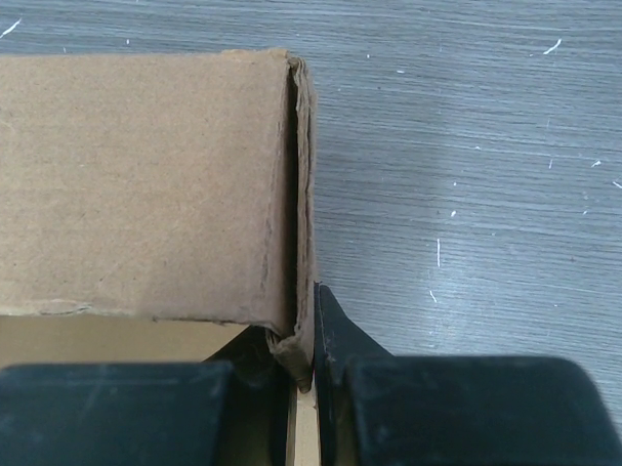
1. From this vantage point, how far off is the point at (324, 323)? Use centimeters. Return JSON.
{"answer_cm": 10.1}
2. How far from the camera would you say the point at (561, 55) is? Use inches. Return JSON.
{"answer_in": 9.3}
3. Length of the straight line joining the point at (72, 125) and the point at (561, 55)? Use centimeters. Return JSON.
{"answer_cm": 26.2}
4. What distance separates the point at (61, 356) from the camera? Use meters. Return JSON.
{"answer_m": 0.242}
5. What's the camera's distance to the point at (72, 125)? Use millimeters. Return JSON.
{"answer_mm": 79}
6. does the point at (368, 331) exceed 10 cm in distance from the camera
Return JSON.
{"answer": true}
